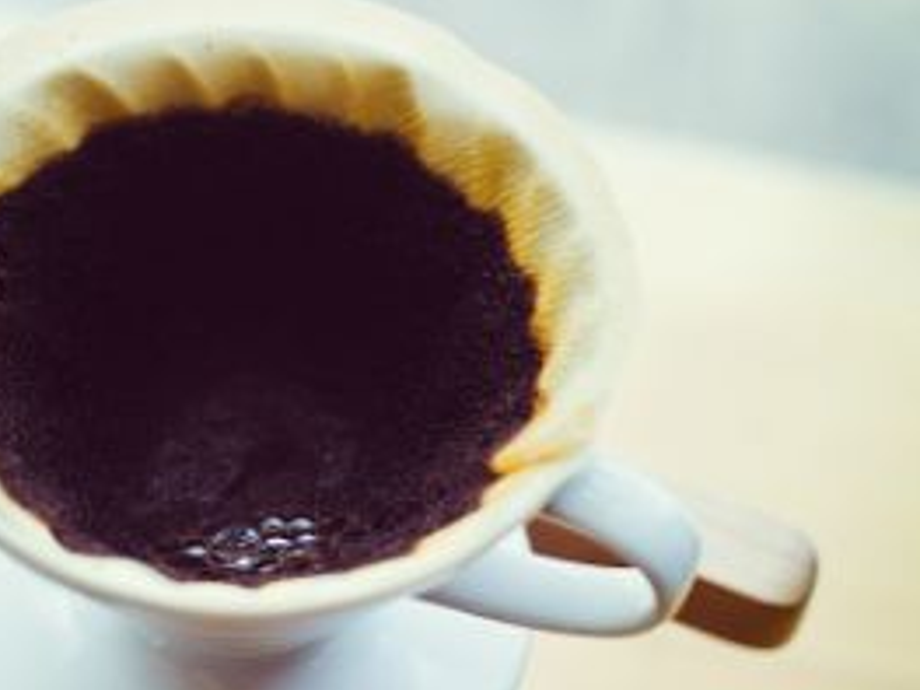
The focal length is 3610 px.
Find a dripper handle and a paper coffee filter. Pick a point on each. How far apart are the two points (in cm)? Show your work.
Dripper handle: pixel (578, 583), depth ≈ 55.9 cm
Paper coffee filter: pixel (292, 78), depth ≈ 57.4 cm
Offset across the image ≈ 9.1 cm
Depth offset = 57.4 − 55.9 = 1.5 cm
Total distance = √(offset across the image² + depth offset²) = √(9.1² + 1.5²) = 9.2 cm
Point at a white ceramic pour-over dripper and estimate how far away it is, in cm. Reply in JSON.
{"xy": [295, 646], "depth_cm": 58.0}
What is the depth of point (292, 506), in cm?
56.9
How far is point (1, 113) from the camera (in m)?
0.562
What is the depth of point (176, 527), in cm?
56.4
